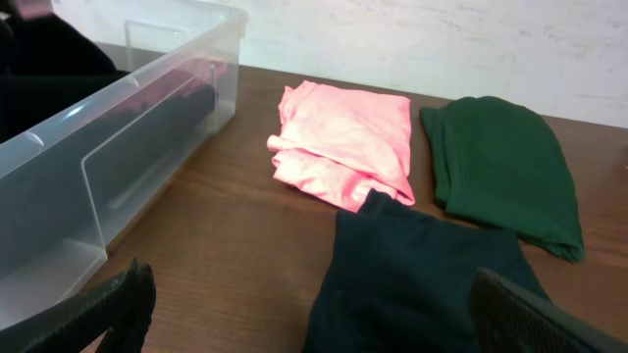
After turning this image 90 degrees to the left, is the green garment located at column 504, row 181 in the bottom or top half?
top
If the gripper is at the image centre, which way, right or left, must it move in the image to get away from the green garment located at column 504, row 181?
left
